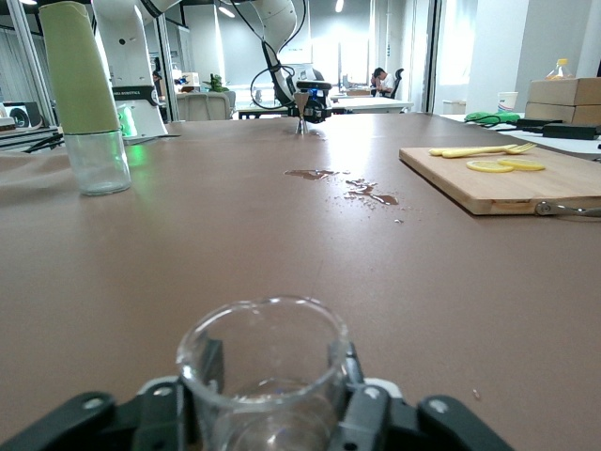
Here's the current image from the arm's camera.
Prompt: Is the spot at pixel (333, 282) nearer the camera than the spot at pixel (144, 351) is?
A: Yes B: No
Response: B

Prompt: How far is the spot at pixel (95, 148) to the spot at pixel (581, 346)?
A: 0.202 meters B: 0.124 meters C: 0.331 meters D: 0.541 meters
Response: D

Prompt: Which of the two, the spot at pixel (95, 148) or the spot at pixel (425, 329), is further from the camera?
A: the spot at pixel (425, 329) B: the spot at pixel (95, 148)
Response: B

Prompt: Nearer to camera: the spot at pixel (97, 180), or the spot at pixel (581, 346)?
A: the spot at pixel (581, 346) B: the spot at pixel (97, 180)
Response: A

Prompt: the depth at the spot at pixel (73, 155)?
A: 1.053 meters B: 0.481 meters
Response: B

